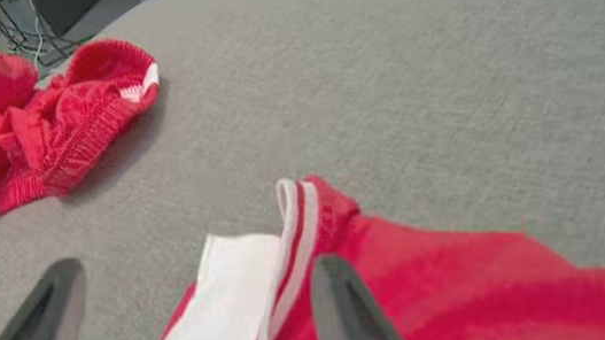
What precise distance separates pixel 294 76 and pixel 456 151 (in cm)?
12.4

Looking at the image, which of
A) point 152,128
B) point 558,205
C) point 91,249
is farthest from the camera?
point 152,128

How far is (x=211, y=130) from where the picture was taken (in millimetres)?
318

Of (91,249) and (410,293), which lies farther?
(91,249)

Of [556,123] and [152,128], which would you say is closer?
[556,123]

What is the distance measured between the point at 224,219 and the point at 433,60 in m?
0.135

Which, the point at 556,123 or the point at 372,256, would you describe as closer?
the point at 372,256

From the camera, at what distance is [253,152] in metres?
0.288

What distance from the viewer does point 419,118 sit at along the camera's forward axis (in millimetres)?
267

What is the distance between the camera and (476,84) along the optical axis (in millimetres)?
274

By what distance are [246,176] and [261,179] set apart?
11mm

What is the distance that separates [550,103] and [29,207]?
0.910 ft

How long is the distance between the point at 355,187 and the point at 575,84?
9.8 centimetres

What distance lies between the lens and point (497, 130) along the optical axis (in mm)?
244

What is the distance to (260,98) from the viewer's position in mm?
329

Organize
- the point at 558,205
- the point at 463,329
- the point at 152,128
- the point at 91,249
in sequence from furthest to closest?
1. the point at 152,128
2. the point at 91,249
3. the point at 558,205
4. the point at 463,329

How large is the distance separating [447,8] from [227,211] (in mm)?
181

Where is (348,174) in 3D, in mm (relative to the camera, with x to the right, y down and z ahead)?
(18, 2, 250)

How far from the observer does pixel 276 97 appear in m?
0.324

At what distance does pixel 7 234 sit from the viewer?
0.306m

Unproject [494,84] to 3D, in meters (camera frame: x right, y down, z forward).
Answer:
(0.082, -0.038, 0.269)

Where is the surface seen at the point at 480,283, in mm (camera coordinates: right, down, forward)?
(46, 30, 162)

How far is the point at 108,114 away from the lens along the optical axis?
292 millimetres
